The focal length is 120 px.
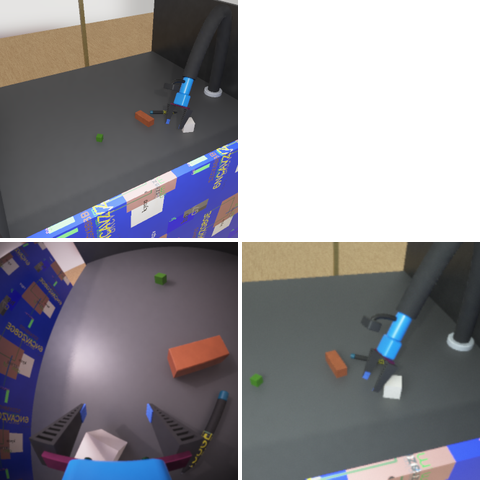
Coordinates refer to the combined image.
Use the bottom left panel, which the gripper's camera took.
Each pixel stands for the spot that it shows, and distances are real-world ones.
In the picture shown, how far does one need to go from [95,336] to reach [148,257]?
0.423 metres

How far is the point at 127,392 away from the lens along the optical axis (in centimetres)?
17.9

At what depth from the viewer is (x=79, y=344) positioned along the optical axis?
24.9 cm

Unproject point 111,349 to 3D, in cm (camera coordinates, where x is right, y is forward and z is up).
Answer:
(-1.4, 21.9, 2.1)

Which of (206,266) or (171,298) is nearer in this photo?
(171,298)

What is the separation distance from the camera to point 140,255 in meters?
0.387

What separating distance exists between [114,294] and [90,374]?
0.718ft

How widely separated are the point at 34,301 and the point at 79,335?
0.370m

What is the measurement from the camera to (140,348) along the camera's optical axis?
203 mm

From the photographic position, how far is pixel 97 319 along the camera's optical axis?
265mm

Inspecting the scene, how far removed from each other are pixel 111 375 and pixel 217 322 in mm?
232

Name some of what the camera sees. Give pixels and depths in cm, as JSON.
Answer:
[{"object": "block", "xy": [196, 355], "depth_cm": 13.7}, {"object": "marker", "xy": [210, 427], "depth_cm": 11.0}]

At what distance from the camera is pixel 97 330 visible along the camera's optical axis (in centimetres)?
25.0

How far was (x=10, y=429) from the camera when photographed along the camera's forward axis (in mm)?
246

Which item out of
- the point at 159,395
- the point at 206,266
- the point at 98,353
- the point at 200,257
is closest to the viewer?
the point at 159,395

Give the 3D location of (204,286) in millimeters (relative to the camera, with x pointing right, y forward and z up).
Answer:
(227, 222, 197)

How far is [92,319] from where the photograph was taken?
271 mm

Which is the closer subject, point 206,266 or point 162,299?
point 162,299
